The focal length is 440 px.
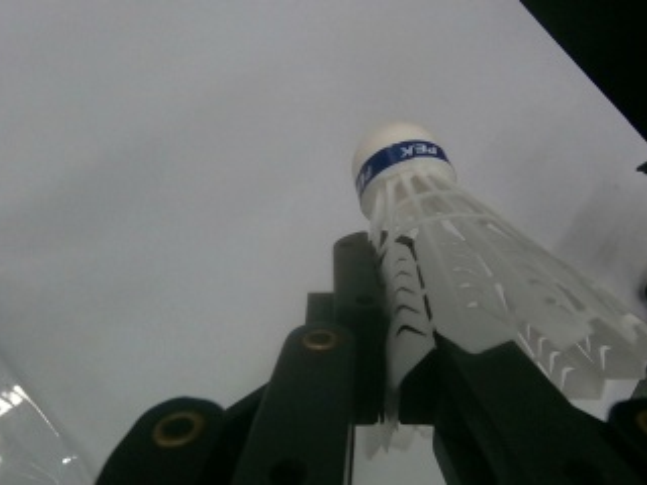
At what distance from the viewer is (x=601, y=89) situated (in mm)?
461

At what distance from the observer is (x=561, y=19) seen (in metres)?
0.470

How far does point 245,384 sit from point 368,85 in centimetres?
23.4

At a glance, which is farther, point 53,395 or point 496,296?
point 53,395

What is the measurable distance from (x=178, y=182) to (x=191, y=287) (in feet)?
0.212

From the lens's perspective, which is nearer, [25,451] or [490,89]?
[25,451]

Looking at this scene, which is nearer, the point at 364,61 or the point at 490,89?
the point at 364,61

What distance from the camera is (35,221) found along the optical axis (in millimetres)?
232

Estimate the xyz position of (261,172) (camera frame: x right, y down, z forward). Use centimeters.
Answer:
(-4.0, -4.5, 28.3)

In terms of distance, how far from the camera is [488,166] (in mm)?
350

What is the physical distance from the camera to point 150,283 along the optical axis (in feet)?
0.790

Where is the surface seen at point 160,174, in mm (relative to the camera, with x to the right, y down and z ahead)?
(-96, -40, 261)

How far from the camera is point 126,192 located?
251mm

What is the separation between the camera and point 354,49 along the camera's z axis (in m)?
0.343

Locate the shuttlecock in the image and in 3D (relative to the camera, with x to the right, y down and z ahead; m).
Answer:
(470,273), at (0.028, 0.006, 0.083)

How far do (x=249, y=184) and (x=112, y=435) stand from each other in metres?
0.156

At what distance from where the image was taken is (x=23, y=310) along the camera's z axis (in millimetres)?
218
